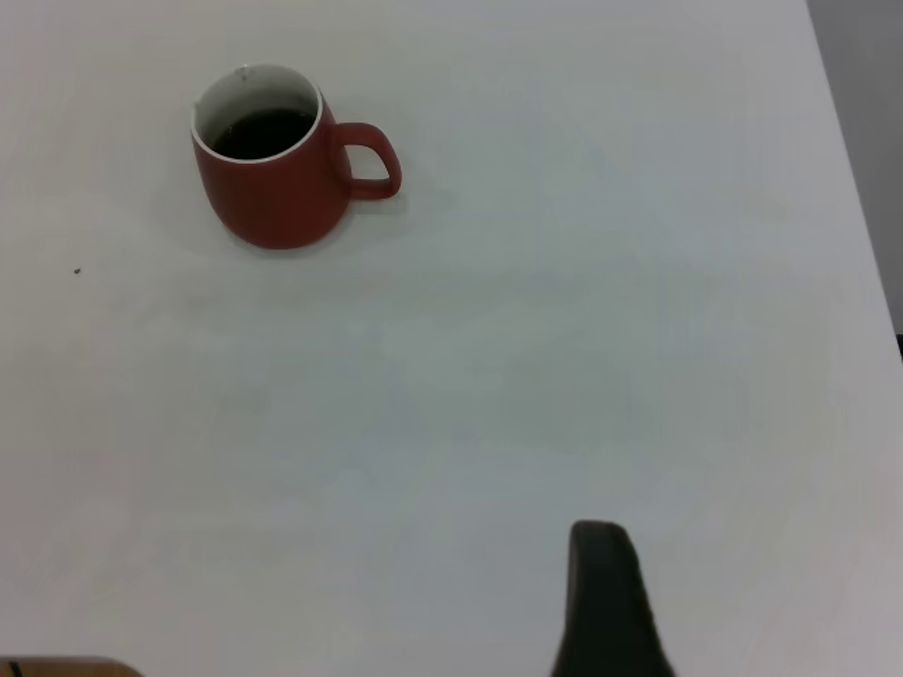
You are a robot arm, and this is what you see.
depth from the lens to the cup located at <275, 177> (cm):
52.5
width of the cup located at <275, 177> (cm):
9.5
